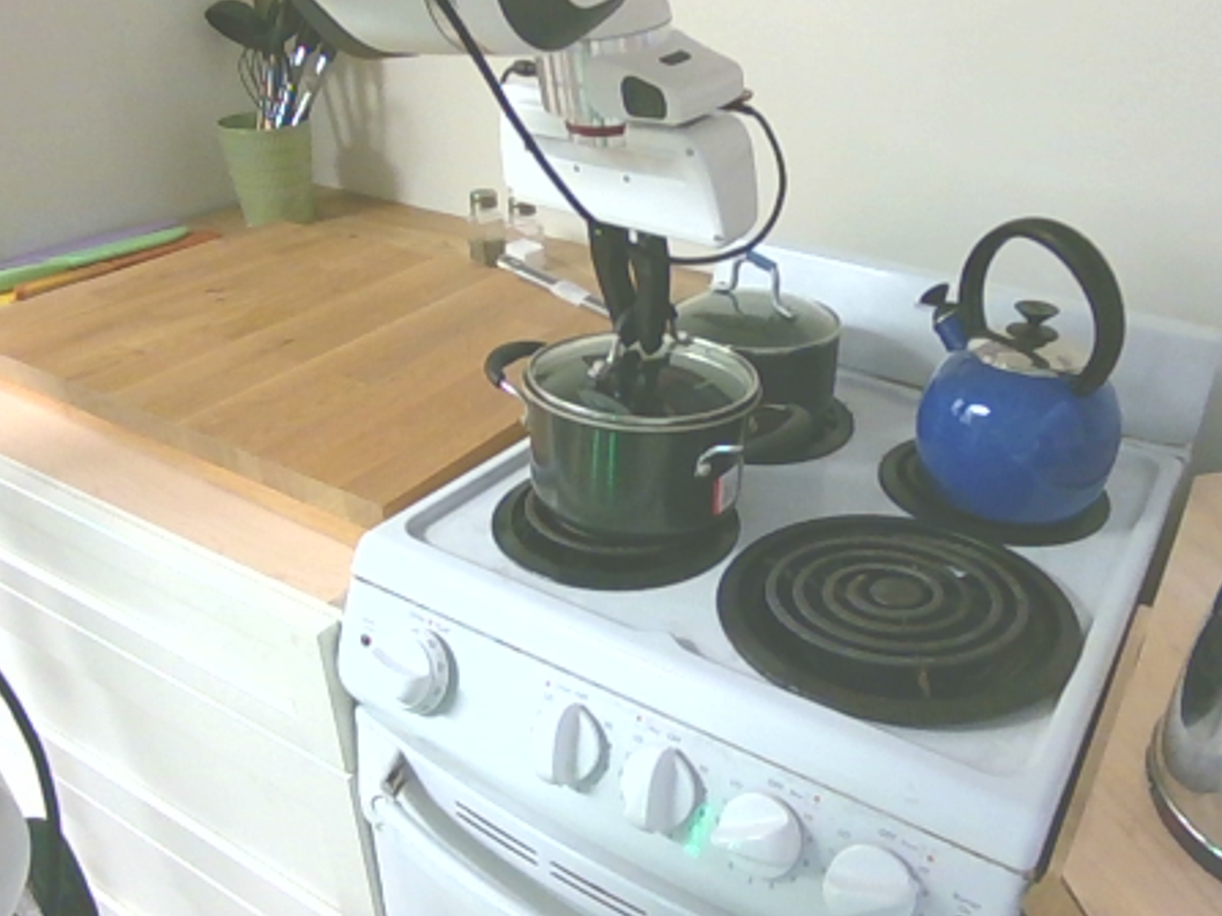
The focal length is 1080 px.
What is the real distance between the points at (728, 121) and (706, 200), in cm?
4.8
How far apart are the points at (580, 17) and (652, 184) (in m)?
0.134
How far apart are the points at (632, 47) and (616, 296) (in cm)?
18.0
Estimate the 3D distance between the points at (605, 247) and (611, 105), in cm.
12.2
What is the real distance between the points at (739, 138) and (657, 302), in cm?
14.6
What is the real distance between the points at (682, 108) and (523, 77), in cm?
16.3
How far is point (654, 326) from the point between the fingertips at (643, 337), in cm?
1.6
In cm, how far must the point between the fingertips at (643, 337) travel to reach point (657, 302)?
3.4
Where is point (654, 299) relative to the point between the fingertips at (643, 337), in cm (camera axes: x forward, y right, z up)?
-2.7, 0.8, 2.4
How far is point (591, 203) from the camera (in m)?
0.713
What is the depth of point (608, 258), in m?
0.740
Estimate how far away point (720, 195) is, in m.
0.635
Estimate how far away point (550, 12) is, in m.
0.538
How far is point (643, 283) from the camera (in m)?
0.727
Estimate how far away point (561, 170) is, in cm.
71.8
